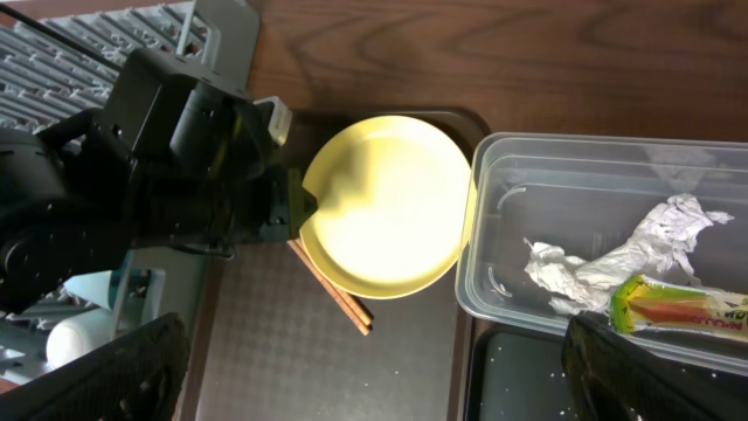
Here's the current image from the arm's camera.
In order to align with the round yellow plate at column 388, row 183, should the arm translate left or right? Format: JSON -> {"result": "right"}
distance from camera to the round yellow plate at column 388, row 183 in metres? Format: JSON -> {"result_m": 0.40}
